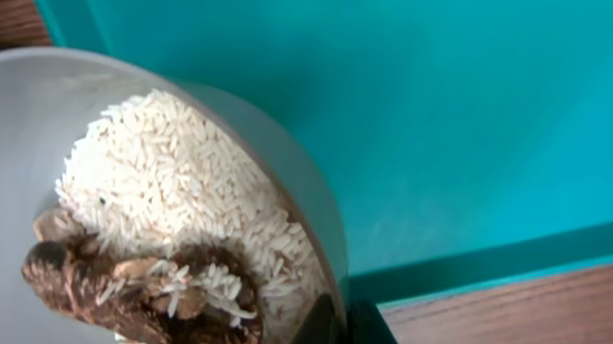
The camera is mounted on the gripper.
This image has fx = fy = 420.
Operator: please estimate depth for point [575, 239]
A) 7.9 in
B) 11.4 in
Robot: A
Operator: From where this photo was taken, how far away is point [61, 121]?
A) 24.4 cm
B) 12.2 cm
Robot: B
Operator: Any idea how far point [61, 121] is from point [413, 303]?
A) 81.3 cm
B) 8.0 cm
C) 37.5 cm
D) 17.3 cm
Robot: D
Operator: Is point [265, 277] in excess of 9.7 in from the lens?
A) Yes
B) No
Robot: B
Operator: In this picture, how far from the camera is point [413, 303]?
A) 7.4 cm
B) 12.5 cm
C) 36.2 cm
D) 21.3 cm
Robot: D
